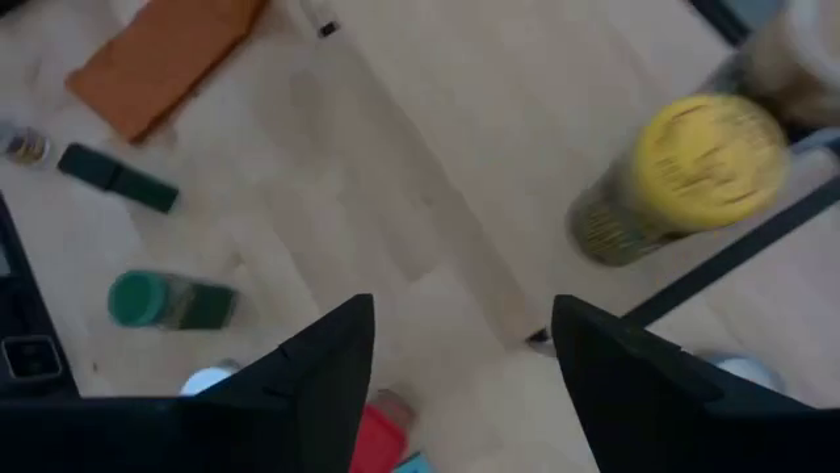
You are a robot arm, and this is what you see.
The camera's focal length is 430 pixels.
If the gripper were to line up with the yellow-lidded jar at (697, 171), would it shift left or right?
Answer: right
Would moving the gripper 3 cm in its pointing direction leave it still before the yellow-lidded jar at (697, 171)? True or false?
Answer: true
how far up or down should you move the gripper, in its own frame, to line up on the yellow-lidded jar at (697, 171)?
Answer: up: 2.6 cm
